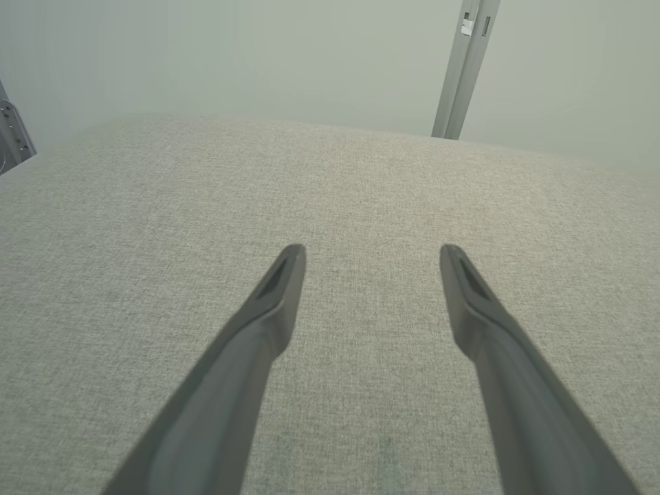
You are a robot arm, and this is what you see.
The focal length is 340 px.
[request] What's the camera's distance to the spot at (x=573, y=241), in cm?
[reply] Approximately 26.3 centimetres.
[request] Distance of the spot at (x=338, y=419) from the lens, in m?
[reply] 0.166 metres.
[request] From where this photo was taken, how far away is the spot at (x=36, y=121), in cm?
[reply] It's roughly 82.1 centimetres from the lens.
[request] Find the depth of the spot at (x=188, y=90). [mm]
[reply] Maybe 743 millimetres.
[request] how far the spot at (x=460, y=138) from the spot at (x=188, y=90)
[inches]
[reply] Roughly 24.8 inches.
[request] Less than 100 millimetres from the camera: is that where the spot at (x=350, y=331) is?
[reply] no
